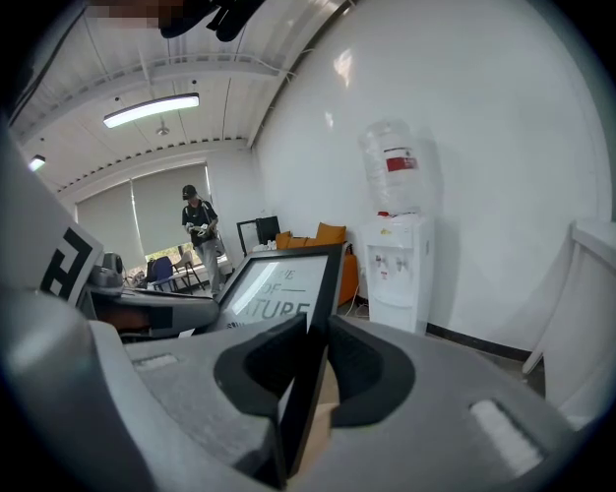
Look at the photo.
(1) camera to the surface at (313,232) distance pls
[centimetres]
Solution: I'd say 170 cm.
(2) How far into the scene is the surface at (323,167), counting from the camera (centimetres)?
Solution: 134 cm, roughly.
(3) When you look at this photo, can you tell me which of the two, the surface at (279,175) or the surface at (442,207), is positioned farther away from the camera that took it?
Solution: It would be the surface at (279,175).
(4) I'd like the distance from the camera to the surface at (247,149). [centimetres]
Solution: About 272 cm.
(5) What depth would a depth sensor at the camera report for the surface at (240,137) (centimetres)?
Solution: Roughly 263 cm from the viewpoint.
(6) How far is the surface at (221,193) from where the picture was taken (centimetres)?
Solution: Looks like 266 cm.
